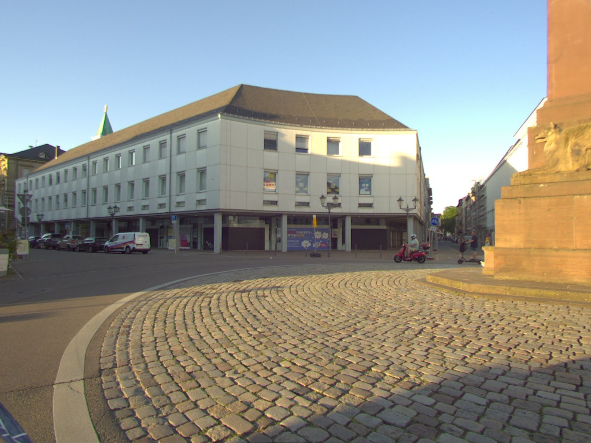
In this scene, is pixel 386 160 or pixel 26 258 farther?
pixel 386 160

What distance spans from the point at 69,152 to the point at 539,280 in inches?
3087

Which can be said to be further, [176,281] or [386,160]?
[386,160]

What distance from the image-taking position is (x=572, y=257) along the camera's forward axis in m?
7.89

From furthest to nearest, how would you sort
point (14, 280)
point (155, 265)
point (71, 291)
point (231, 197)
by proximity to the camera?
point (231, 197) > point (155, 265) > point (14, 280) > point (71, 291)

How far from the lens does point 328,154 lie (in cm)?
3628

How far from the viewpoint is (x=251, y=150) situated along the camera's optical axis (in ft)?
107

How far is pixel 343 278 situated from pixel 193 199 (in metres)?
24.9

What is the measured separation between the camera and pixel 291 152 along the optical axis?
113 ft

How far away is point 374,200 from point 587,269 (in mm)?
28427

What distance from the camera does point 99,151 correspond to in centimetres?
4998

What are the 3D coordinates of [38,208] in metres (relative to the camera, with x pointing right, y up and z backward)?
(-42.48, 2.12, -59.38)

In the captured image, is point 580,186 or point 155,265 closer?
point 580,186

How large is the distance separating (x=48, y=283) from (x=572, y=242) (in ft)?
45.7

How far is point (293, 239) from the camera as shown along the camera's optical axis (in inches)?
1474

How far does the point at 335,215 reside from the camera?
35894 mm

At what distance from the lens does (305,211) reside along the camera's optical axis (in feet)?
114

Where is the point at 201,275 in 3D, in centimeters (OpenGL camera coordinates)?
(-325, -182, -1265)

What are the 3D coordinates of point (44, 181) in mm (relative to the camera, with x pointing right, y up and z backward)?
(-41122, 6426, -58922)

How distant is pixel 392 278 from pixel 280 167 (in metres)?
24.4

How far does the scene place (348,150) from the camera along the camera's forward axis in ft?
118

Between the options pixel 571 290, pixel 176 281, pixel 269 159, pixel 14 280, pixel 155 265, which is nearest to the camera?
pixel 571 290

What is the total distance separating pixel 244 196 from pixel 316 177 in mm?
7401
